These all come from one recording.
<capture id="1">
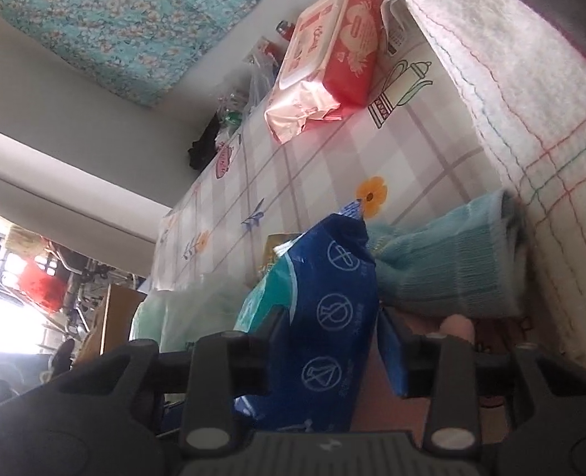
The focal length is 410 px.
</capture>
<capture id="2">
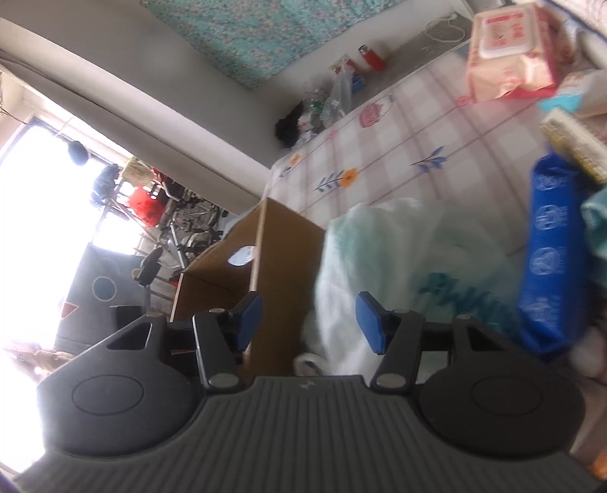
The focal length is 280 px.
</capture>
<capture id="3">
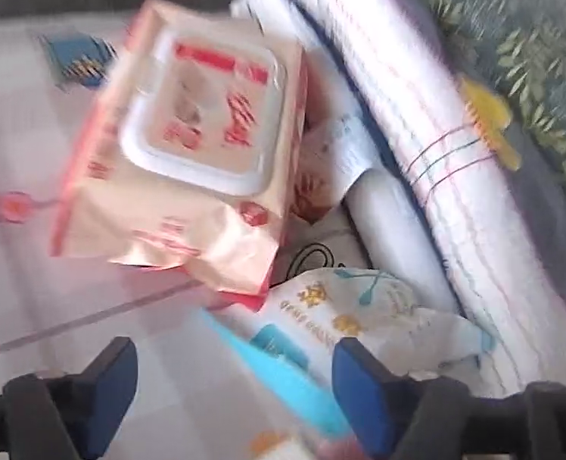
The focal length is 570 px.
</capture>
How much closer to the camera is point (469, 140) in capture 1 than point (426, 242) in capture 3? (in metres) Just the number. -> 0.091
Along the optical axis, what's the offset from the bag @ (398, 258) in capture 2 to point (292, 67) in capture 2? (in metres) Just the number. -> 1.396
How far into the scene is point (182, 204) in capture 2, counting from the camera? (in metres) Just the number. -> 1.848
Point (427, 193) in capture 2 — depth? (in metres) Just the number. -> 0.307
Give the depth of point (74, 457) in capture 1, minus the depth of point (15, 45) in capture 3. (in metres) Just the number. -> -0.289
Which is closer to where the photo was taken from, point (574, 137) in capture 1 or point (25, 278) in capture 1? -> point (574, 137) in capture 1
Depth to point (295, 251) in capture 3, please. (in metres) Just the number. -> 0.332
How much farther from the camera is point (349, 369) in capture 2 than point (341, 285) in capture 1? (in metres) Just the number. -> 0.031
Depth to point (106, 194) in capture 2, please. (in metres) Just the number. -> 2.000
